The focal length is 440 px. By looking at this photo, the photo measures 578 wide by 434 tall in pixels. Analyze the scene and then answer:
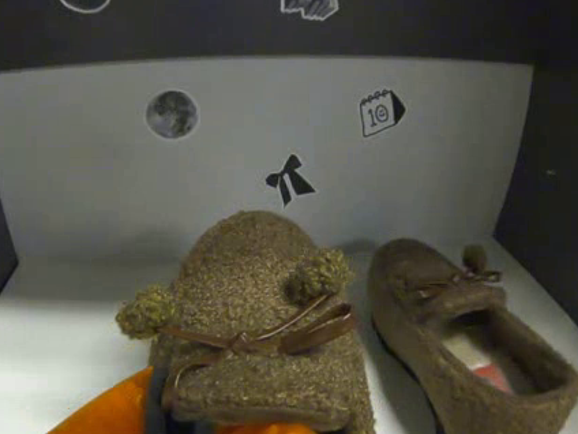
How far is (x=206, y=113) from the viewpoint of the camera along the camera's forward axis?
323 mm

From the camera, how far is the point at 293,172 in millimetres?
368

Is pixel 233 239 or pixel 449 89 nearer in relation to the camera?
pixel 233 239

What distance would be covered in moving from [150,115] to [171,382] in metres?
0.259

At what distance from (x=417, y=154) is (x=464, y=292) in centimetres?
17.4

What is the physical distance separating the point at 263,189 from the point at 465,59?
0.724 ft

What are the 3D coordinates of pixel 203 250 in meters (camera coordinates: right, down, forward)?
(-0.033, 0.015, 0.171)

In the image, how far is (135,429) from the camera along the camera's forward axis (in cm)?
9.6

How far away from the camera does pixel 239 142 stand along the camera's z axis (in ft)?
1.124

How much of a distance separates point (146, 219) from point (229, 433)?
0.295 m

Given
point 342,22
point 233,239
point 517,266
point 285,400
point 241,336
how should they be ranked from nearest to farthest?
1. point 285,400
2. point 241,336
3. point 233,239
4. point 342,22
5. point 517,266

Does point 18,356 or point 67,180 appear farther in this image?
point 67,180

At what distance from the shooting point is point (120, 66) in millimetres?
286

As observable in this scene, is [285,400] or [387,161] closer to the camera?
[285,400]

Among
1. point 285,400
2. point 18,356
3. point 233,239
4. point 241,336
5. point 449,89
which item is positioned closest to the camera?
point 285,400

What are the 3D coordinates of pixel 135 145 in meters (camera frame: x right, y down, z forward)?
(-0.121, -0.064, 0.325)

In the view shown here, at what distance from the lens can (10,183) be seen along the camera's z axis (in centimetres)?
31.9

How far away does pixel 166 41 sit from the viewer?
0.284 meters

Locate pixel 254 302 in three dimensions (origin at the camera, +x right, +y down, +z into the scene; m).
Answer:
(-0.011, 0.032, 0.143)

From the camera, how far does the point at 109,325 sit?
31.3 cm

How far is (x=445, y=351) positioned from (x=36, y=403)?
25.7cm

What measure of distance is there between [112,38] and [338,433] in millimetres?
305

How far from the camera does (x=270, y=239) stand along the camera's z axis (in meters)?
0.172
